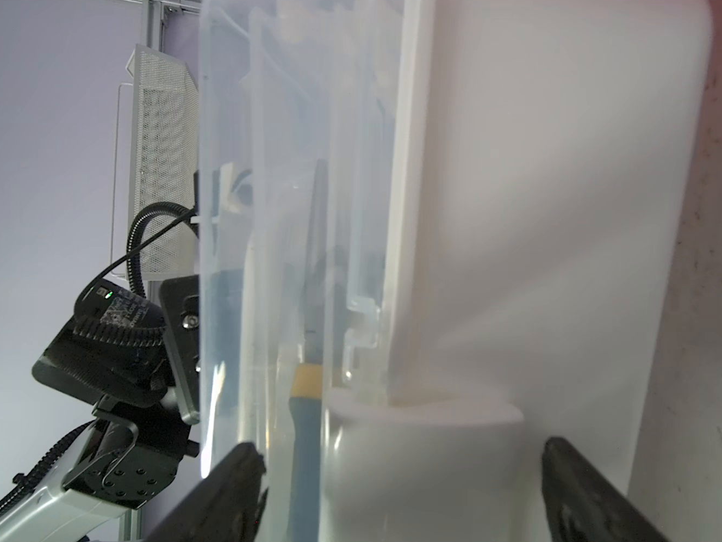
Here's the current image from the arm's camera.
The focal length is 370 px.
Prompt: Camera-to-pixel (23,429) range (centimetres)? Roughly is fine. Just the number.
Response: 70

Prompt: Find the difference in distance from the camera, pixel (666,512) versus pixel (441,63). Measure in centimetres. Roughly is fine. Just the number.
Response: 5

Prompt: Need the farther of pixel (40,493) and pixel (106,235) from the camera.
Response: pixel (106,235)

Prompt: Which object lies further away from the lens, pixel (547,437) or pixel (11,517)?
Response: pixel (11,517)

Prompt: how far is pixel (11,517) from pixel (40,493) in real life
Measure in centimetres. Roughly is fine. Just the number.
Response: 3

Prompt: Can you estimate how far pixel (23,429) is from pixel (441,63) (centimetres)? Roughly is fine. Just the number.
Response: 90

